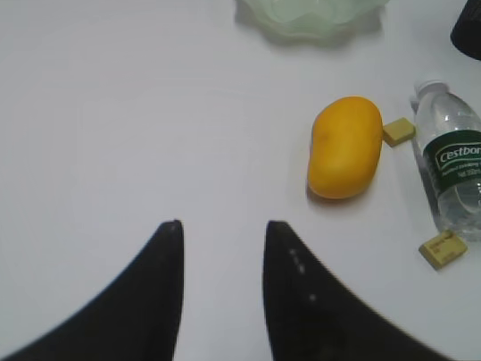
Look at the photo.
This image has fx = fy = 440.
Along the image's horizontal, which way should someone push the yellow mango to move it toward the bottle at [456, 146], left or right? right
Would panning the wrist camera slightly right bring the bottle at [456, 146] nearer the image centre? yes
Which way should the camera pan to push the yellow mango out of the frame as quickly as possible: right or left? left
